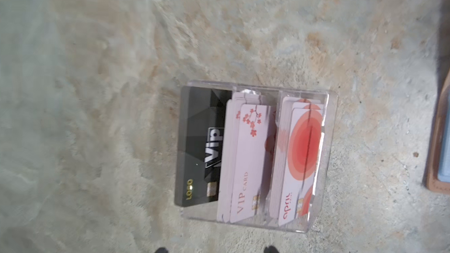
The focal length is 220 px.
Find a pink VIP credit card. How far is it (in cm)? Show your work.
Location: (257, 117)
Edge pixels: (250, 217), (257, 105)
Apparent size = √((257 − 250)² + (217 − 105)²) = 112 px
Real size ≈ 8.3 cm
Depth = focal length × real size / apparent size = 220 × 8.3 / 112 = 16.3 cm
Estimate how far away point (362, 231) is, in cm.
20.1
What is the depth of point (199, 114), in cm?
15.9
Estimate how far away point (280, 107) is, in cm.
15.8
